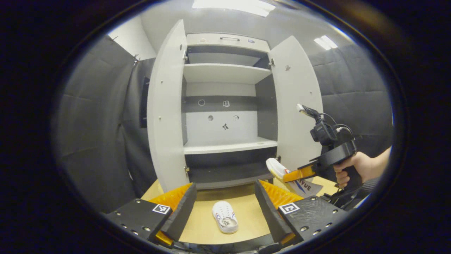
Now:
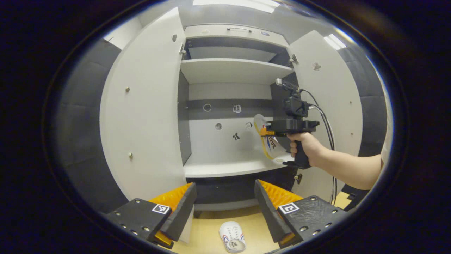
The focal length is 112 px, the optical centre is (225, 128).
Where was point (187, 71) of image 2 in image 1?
[187, 72]
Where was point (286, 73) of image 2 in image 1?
[266, 74]
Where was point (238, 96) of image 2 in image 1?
[227, 93]
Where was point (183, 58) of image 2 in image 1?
[185, 62]
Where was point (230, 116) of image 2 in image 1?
[220, 110]
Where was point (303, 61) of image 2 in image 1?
[279, 63]
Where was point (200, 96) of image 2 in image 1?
[196, 93]
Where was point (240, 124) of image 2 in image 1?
[228, 116]
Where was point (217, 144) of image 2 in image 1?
[209, 133]
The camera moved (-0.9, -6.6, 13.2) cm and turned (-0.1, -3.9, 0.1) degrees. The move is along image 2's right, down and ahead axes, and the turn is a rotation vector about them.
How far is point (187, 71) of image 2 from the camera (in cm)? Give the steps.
Match in image 1: (187, 72)
Lens distortion: too large to triangulate
Depth by eye ≈ 41.8 cm
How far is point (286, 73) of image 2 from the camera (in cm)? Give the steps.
Match in image 1: (266, 74)
Lens distortion: too large to triangulate
Depth by eye ≈ 43.0 cm
